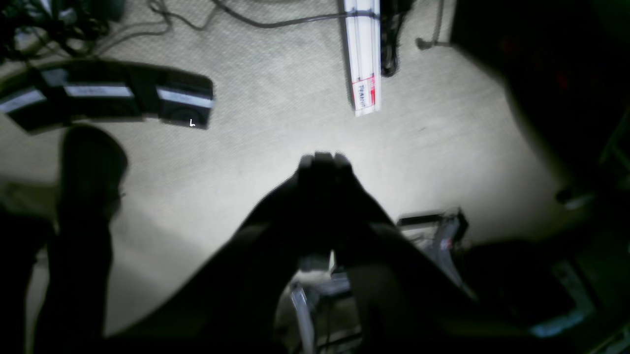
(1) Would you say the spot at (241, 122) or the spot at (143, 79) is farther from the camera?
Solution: spot at (241, 122)
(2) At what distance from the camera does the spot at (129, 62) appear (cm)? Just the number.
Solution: 46.5
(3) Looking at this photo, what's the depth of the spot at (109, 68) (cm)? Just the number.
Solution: 45.8
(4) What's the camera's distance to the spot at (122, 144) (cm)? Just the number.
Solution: 58.8
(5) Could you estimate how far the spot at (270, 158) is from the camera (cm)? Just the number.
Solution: 70.6
